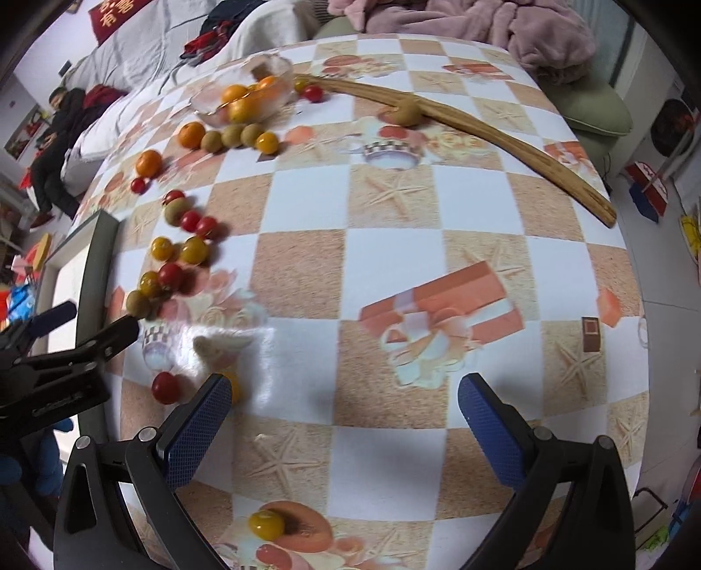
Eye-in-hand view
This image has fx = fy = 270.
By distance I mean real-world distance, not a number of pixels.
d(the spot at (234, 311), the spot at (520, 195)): 23.6 cm.
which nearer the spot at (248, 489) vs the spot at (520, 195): The spot at (248, 489).
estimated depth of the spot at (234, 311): 17.5 cm.
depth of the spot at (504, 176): 17.7 cm.
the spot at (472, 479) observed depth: 12.1 cm.
